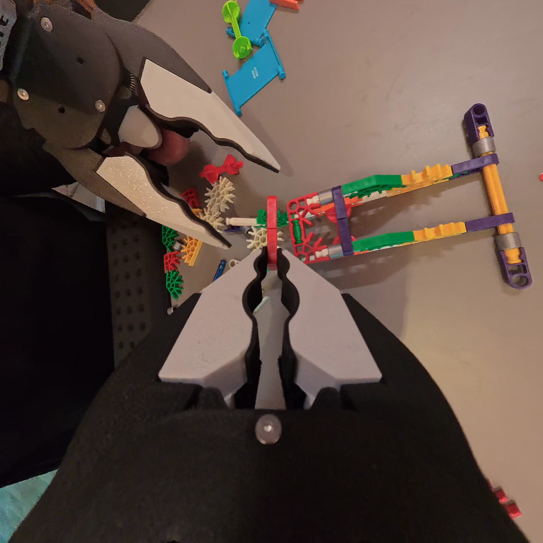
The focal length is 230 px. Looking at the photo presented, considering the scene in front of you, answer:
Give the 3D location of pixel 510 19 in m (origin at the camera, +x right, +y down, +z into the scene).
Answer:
(0.148, -0.156, 0.141)

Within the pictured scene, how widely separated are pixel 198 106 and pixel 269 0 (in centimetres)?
18.0

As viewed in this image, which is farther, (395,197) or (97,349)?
(97,349)

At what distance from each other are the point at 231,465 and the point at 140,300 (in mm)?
277

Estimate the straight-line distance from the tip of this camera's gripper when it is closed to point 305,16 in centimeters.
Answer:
22.6

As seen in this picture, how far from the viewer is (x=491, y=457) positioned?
13.9 centimetres

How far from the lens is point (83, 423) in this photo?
54mm

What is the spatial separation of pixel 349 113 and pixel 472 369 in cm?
20.6

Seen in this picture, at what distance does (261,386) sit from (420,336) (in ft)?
0.466

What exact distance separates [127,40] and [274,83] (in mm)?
131

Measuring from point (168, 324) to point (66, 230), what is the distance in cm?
32.7

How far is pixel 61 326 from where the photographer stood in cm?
25.4

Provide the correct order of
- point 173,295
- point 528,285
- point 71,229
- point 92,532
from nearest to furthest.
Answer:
point 92,532, point 528,285, point 173,295, point 71,229

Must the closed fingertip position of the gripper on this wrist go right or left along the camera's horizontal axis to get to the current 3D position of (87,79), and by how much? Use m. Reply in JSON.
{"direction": "left", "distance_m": 0.111}

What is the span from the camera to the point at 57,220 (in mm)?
296

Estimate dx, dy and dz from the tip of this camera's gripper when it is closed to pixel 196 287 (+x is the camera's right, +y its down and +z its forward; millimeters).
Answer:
(-86, 33, 108)

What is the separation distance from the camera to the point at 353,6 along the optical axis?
0.187 meters

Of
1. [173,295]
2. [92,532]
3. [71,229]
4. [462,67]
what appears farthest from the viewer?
[71,229]

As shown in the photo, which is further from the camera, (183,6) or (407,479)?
(183,6)

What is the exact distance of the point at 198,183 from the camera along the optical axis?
0.866 feet

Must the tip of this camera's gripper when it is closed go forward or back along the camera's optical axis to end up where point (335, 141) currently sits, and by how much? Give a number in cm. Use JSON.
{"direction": "forward", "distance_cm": 3.9}

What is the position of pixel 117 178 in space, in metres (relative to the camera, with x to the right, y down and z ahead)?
(-0.107, -0.064, 0.158)

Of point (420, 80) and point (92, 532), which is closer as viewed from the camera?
point (92, 532)

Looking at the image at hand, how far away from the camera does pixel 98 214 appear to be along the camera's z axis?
1.220ft

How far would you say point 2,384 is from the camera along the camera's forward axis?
20.9 centimetres

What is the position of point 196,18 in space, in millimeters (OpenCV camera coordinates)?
(-90, -304, 274)

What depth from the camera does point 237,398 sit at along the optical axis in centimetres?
21.9
